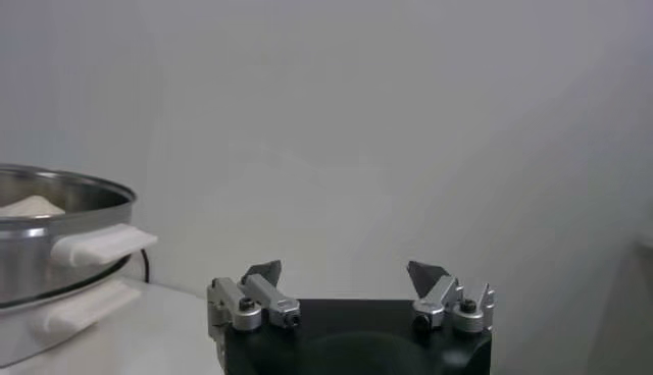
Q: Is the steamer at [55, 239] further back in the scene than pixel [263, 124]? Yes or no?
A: No.
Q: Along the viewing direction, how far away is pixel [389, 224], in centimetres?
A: Roughly 59.2 cm.
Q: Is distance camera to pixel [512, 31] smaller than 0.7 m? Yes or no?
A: Yes.
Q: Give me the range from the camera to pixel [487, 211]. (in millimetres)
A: Roughly 566 mm.
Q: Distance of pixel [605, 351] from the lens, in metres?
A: Roughly 0.566 m.
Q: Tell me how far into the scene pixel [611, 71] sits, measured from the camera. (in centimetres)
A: Roughly 51.7 cm.
